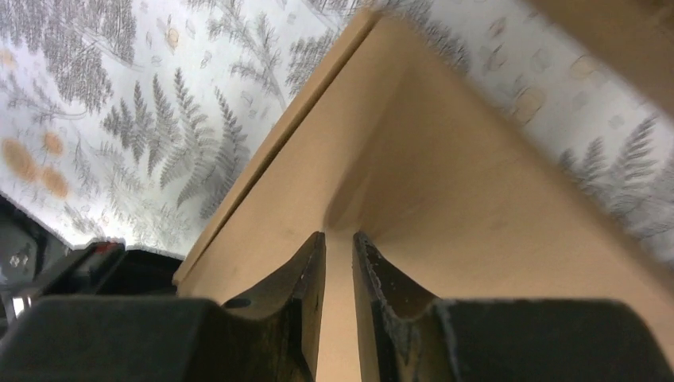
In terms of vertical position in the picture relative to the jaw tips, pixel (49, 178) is further up.
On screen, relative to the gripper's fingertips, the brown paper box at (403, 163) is higher.
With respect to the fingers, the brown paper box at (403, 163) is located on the right.
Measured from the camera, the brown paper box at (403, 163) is 6.2 inches away.
